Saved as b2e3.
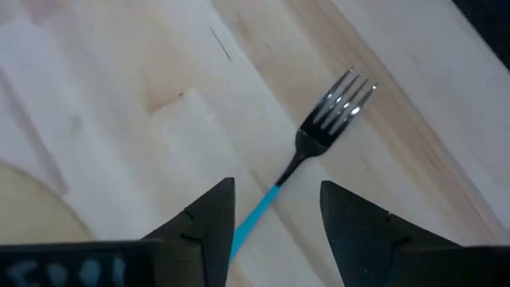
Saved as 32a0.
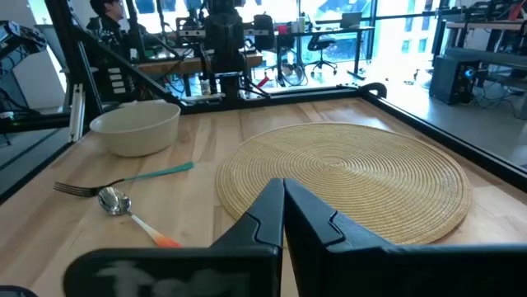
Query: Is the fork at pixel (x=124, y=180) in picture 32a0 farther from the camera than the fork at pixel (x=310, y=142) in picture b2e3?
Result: yes
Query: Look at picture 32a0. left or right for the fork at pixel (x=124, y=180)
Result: left
